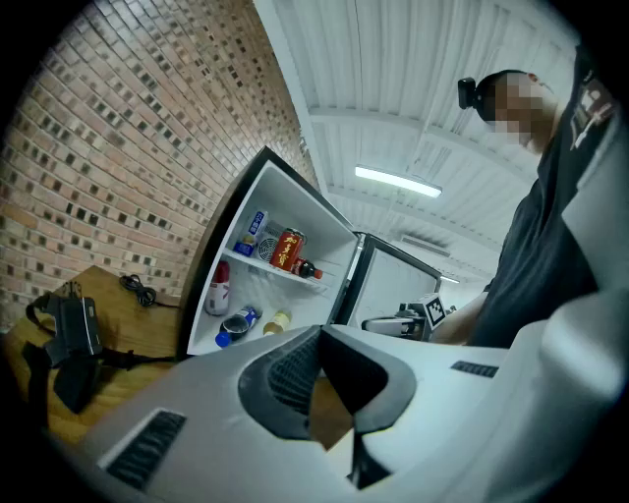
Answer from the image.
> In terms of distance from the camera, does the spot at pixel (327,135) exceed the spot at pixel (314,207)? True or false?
True
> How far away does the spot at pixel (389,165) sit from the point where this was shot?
~202 centimetres
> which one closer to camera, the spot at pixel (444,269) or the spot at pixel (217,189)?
The spot at pixel (217,189)
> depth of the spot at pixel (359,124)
~146 centimetres
